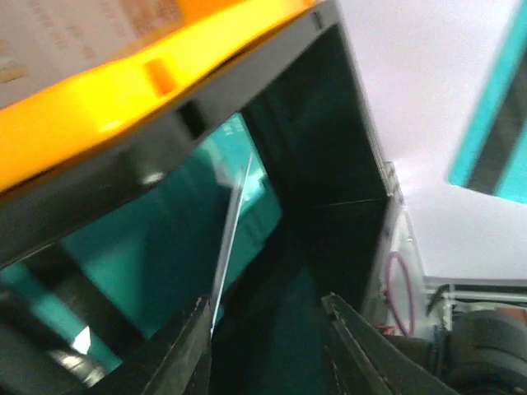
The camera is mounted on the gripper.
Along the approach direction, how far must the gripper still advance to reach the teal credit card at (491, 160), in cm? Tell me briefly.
I'd say 2.2 cm.
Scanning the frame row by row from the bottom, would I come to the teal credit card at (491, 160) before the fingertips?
No.
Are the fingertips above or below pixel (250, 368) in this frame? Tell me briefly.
The fingertips appear above pixel (250, 368) in the frame.
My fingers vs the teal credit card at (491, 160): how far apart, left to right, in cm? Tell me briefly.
It comes to 6.9 cm right.
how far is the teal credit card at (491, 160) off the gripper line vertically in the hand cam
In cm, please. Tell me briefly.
Jog 4.1 cm up.
